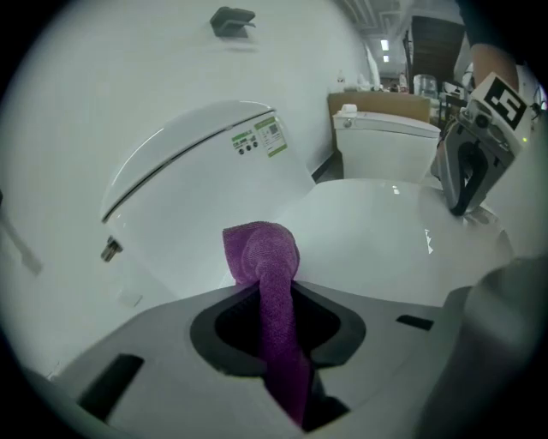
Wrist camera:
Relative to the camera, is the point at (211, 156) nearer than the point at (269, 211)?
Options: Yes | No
Yes
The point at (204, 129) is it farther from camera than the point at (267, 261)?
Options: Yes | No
Yes
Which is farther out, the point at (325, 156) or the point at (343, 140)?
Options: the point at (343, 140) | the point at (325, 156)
the point at (325, 156)
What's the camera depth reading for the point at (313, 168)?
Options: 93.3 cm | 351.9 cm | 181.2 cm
93.3 cm
